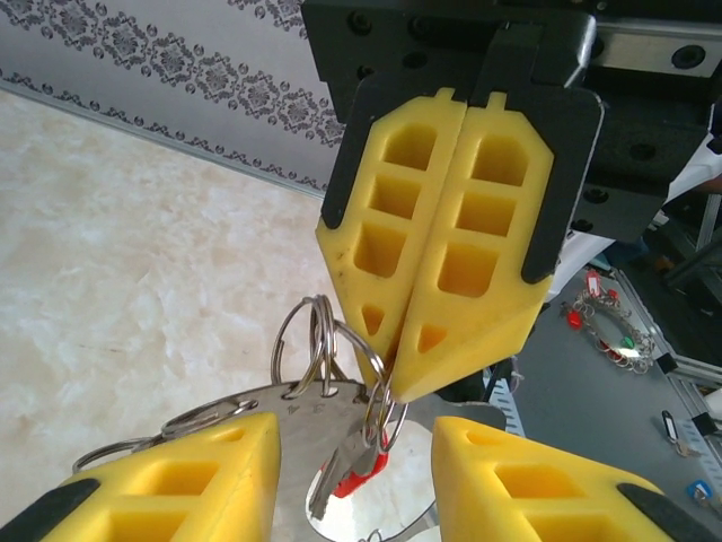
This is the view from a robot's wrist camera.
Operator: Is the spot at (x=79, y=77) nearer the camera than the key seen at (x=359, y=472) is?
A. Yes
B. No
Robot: B
